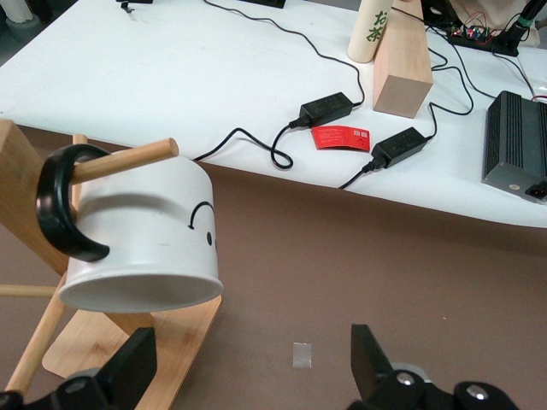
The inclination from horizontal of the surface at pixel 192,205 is 44°.
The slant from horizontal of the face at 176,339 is 2°.
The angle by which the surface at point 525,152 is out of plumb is 89°.
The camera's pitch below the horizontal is 54°.
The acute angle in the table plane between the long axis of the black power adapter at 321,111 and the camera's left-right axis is 32°.
